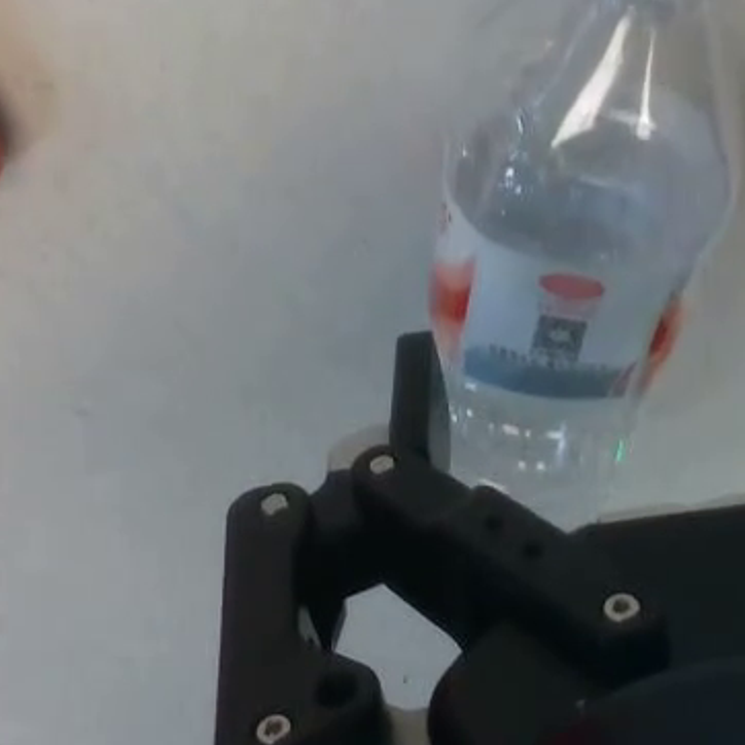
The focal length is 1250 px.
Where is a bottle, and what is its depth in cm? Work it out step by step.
Location: (591, 186)
Edge pixels: (448, 167), (691, 273)
Apparent size = √((691 - 448)² + (273 - 167)²) = 265 px
Real size ≈ 5.6 cm
Depth = focal length × real size / apparent size = 1250 × 5.6 / 265 = 26.4 cm
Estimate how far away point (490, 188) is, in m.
0.256
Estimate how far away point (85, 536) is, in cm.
47.4
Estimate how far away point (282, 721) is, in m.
0.141
